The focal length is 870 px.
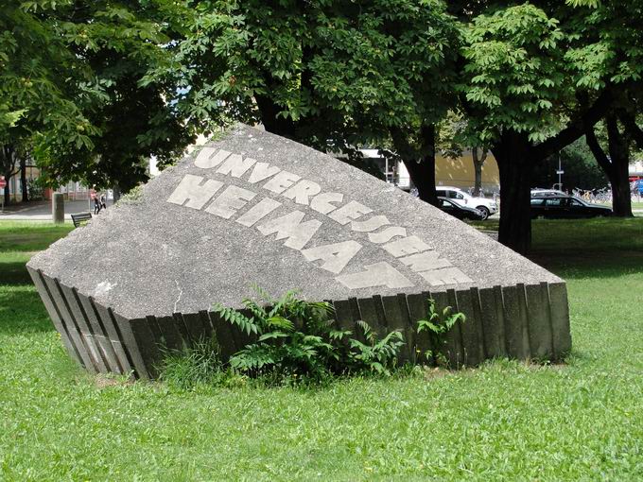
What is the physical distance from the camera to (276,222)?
7672 millimetres

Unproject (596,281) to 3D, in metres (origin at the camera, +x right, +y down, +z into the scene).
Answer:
(4.89, 0.71, 15.52)

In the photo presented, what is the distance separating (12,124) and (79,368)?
605cm

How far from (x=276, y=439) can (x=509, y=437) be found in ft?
4.62

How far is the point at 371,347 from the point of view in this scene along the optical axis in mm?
6840

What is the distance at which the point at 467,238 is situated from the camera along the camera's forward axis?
766 centimetres

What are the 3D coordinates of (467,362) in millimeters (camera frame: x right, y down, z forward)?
(1205, 1002, 7195)

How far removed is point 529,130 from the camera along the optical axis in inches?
627

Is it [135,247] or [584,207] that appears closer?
[135,247]

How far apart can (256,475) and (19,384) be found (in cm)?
310

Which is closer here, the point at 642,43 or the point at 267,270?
the point at 267,270

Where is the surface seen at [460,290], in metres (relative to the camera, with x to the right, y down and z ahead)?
(1.11, 0.40, 6.98)

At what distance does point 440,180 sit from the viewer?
67500 mm

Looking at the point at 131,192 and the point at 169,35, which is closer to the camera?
the point at 131,192

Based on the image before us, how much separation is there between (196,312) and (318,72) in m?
9.22

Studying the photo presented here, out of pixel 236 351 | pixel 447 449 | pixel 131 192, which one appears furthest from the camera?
pixel 131 192

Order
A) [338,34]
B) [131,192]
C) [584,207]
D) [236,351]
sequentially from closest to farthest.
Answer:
[236,351] → [131,192] → [338,34] → [584,207]

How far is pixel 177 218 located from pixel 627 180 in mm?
31533

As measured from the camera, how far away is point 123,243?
7.39 metres

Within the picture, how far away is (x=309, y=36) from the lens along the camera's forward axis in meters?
15.3

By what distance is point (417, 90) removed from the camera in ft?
53.5

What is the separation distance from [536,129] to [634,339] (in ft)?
24.8

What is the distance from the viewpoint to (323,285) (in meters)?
6.94
